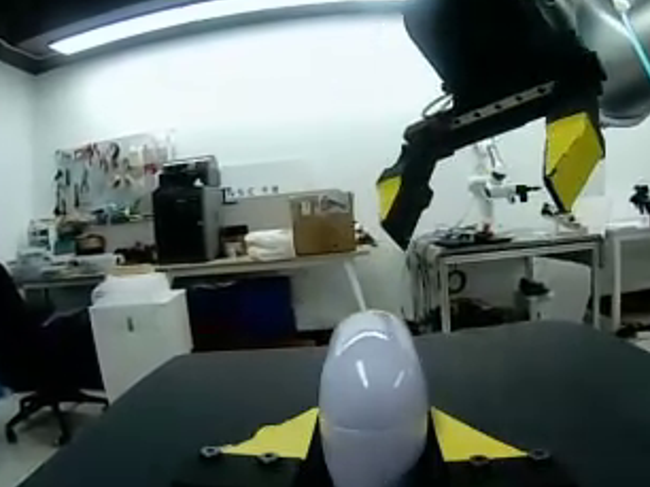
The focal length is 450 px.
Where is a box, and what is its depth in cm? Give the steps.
Position in the image: (319, 213)
Edge pixels: (293, 224), (354, 219)
Span in pixels = √((354 − 293)² + (224 − 219)²) = 61 px
Real span ≈ 34.6 cm
Distance = focal length × real span ÷ span in pixels = 450 × 34.6 ÷ 61 = 255.2 cm
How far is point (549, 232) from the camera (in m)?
2.499
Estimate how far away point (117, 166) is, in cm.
296.5
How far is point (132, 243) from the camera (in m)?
2.968
